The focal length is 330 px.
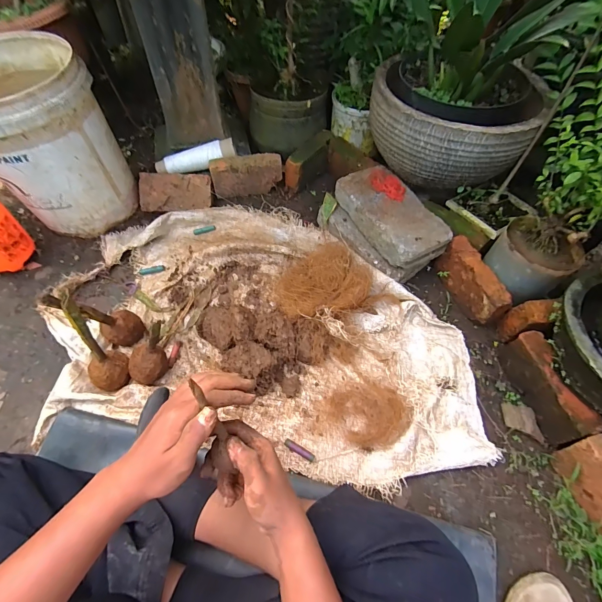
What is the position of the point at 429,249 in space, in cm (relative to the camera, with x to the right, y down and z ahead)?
(28.2, -11.3, 71.5)

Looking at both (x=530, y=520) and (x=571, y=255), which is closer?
(x=530, y=520)

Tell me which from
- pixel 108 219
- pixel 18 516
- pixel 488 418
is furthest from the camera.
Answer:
pixel 108 219

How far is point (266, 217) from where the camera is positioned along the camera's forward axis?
2.978ft

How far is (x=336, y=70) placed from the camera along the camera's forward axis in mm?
1055

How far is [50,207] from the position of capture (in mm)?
795

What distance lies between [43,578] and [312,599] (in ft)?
0.774

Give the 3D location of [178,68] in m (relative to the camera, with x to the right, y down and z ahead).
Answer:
(-0.295, -0.560, 0.787)

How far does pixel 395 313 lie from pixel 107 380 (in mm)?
608

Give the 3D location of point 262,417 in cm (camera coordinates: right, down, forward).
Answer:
(-7.5, 22.7, 63.9)

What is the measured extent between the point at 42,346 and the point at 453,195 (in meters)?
1.034

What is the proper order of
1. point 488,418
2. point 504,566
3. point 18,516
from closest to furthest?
point 18,516 → point 504,566 → point 488,418

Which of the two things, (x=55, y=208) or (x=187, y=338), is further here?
(x=55, y=208)

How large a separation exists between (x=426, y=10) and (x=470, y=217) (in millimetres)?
439

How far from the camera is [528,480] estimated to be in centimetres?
58.5

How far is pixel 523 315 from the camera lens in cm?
65.4

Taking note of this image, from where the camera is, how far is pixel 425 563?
1.220 ft

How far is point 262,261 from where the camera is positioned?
2.732 feet

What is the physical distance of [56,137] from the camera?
0.672m

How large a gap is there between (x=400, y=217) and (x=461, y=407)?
42.7 centimetres

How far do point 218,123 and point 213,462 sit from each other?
89.1 centimetres

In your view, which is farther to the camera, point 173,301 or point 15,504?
point 173,301

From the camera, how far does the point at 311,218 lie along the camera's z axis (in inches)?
36.34
